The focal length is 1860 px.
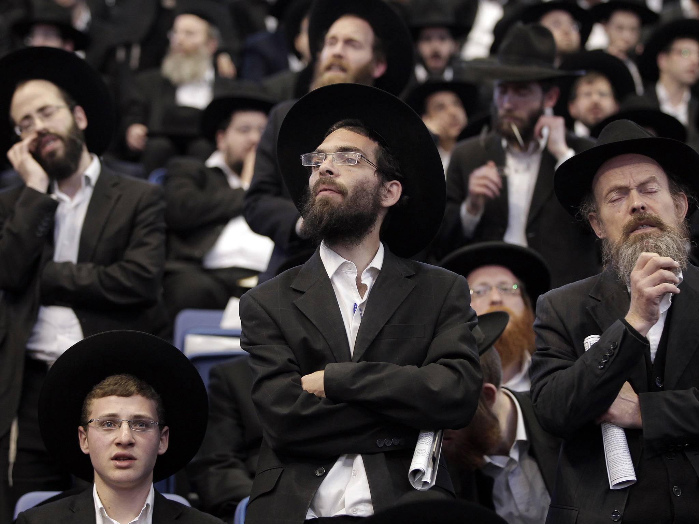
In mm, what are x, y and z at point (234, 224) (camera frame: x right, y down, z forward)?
(-926, -298, 14953)

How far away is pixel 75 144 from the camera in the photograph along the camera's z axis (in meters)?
10.5

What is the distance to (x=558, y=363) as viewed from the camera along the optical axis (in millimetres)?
7078

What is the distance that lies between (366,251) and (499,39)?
984 centimetres

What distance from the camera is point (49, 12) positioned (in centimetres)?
1855

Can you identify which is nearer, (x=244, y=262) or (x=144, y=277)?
(x=144, y=277)

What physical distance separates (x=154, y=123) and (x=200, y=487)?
361 inches

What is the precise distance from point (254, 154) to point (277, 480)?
357 inches

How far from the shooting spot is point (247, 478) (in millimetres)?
9734

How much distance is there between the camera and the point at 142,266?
9937mm

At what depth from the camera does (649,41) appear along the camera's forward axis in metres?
18.5

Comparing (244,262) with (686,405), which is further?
(244,262)

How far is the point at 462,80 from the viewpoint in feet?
53.8

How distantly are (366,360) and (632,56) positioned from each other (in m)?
13.5

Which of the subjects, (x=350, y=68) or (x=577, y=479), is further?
(x=350, y=68)

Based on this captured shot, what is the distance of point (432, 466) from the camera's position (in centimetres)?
661

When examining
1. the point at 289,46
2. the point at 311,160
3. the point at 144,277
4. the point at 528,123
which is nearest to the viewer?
the point at 311,160

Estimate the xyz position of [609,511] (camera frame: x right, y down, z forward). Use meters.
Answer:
(0.92, 0.88, 6.57)

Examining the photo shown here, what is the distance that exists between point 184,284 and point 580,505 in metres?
7.40

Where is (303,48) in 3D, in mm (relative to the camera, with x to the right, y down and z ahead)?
(-407, -1908, 16594)

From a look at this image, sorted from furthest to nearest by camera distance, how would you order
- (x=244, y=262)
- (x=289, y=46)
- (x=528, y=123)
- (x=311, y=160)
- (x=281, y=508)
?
(x=289, y=46)
(x=244, y=262)
(x=528, y=123)
(x=311, y=160)
(x=281, y=508)

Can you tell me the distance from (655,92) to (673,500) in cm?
1191

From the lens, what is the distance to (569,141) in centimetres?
1183
